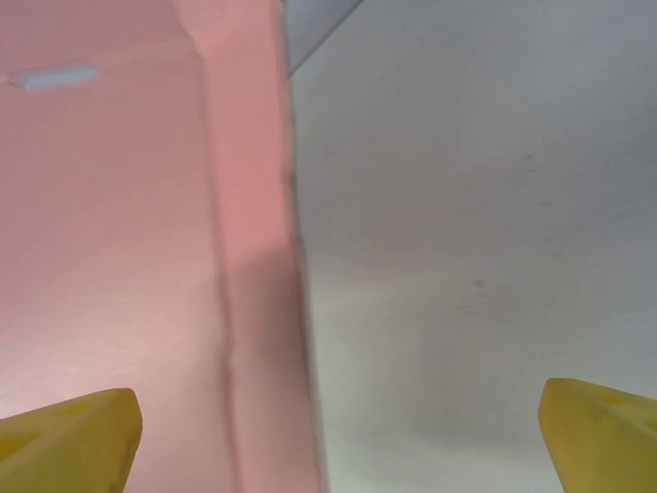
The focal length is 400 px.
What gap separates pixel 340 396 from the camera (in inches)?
11.05

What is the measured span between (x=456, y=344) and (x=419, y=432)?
54 mm

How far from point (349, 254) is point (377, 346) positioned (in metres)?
0.080

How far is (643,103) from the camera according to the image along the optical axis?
0.178m

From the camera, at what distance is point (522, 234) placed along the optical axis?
20.7 cm

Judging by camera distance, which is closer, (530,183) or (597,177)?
(597,177)

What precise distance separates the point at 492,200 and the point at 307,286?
0.177 metres

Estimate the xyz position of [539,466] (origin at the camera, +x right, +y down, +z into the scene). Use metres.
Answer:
(0.091, 0.096, 0.172)

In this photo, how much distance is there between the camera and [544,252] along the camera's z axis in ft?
0.641

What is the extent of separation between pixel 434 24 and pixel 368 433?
0.300 meters

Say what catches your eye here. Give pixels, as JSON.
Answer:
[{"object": "card", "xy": [124, 258]}]

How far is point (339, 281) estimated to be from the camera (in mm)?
316

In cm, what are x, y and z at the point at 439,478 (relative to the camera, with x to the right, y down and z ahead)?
(5.7, 12.1, 20.7)

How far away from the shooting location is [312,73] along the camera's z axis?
45.4 cm

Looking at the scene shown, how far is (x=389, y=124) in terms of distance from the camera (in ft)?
1.044

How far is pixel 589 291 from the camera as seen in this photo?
175 millimetres

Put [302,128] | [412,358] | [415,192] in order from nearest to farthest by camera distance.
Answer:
[412,358] < [415,192] < [302,128]

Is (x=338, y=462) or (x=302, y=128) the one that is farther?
(x=302, y=128)
